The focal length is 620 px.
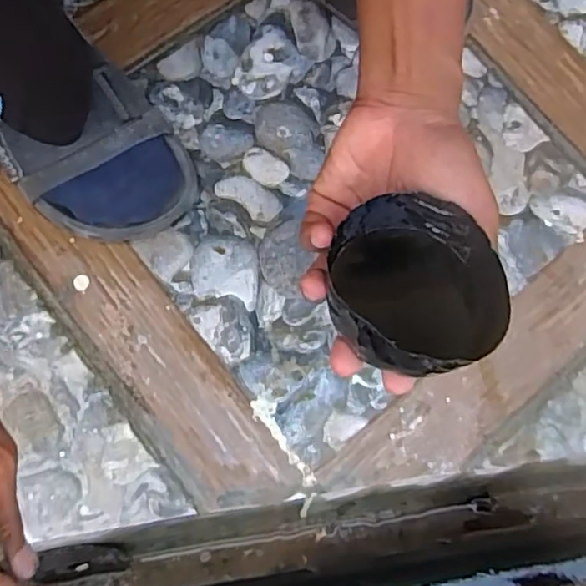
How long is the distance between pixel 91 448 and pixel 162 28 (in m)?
0.334

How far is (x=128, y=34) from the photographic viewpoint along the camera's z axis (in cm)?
49.9

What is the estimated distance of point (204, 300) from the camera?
47.0cm

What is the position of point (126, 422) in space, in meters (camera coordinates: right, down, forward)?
(-0.119, 0.090, 0.453)

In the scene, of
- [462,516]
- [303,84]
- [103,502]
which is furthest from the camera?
[462,516]

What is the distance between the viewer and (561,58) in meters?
0.525

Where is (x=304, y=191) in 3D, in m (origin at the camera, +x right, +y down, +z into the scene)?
(0.009, -0.083, 0.490)

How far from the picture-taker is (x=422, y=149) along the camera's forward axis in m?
0.314

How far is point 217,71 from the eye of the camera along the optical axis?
498mm

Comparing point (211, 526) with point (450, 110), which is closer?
point (450, 110)

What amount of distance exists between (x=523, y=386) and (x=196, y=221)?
27.9 centimetres

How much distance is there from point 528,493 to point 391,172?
35.9cm

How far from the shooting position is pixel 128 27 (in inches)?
19.64

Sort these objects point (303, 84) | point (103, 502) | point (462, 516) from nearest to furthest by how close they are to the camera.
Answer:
point (103, 502)
point (303, 84)
point (462, 516)

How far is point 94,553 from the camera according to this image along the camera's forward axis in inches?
19.10

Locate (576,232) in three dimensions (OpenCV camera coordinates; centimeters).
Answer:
(22.9, -5.1, 50.4)

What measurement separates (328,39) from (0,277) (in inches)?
12.73

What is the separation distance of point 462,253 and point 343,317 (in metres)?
0.076

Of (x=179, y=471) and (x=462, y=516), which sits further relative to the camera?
(x=462, y=516)

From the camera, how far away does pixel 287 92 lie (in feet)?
1.644

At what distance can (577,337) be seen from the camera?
19.29 inches

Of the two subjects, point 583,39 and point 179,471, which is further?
point 583,39

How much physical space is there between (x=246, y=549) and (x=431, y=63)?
0.407m
